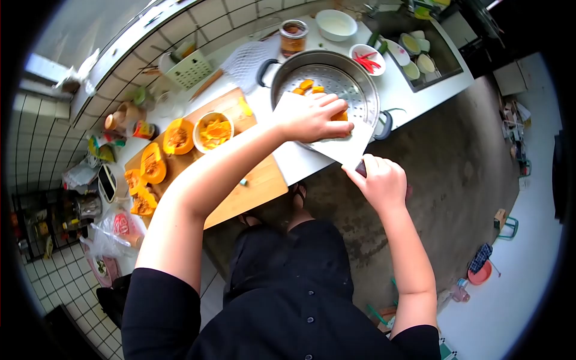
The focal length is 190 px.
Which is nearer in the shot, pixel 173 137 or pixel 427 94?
pixel 173 137

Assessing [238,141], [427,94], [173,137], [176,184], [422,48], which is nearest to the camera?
[176,184]

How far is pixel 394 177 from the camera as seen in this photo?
0.262 m

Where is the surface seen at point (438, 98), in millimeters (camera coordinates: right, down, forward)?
(641, -333, 518)

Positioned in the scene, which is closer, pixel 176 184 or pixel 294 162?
pixel 176 184

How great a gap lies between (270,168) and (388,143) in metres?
1.254

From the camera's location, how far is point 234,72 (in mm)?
482

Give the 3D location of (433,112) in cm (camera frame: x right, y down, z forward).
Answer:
(111.3, -49.0, 98.5)

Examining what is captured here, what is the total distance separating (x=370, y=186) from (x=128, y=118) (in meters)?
0.700

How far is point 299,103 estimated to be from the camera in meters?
0.320

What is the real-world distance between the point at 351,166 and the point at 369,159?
42 mm

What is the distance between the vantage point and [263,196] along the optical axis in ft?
1.767

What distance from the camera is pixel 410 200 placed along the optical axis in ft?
4.202

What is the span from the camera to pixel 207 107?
0.530 meters

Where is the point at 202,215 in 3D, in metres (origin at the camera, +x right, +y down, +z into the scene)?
(-0.123, 0.055, 0.251)

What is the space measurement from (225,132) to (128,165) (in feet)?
1.454

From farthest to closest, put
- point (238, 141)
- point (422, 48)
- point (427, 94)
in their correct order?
1. point (422, 48)
2. point (427, 94)
3. point (238, 141)

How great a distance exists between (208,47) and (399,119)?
71.5cm

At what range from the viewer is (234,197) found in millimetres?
539

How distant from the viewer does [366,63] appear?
48.1 centimetres

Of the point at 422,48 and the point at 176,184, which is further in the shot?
the point at 422,48

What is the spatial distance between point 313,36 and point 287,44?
0.163 m

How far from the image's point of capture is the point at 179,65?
39.4cm
